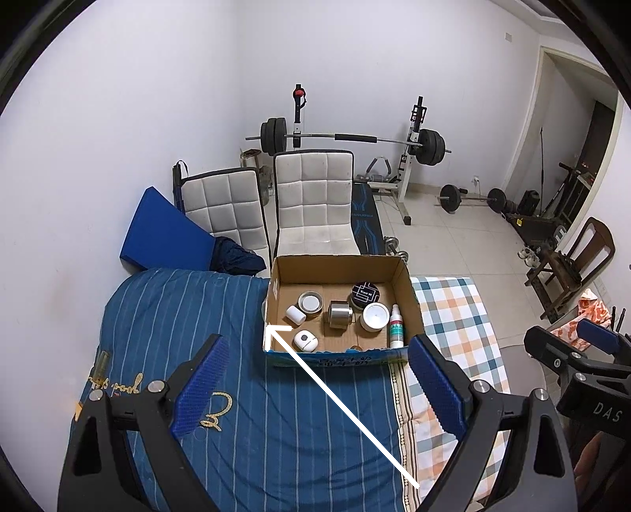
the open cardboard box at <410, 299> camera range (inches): 21
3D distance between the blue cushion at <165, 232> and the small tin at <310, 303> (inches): 23
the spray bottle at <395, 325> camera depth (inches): 21
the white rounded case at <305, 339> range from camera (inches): 21
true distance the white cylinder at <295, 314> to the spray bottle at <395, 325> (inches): 9
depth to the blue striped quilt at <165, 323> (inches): 21
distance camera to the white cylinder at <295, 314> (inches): 22
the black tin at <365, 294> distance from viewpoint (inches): 24
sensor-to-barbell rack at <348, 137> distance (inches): 64
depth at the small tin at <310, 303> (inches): 23
